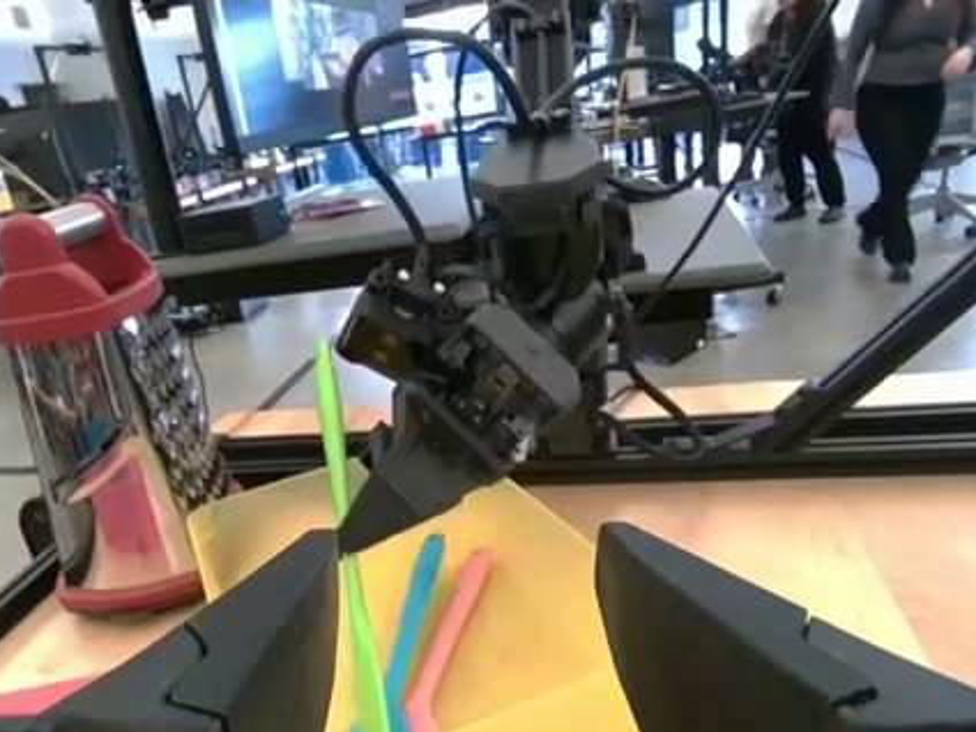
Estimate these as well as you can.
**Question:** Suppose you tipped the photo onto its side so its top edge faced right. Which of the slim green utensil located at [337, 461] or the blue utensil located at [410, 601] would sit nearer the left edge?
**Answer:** the blue utensil

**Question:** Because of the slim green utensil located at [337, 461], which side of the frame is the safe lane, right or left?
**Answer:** right

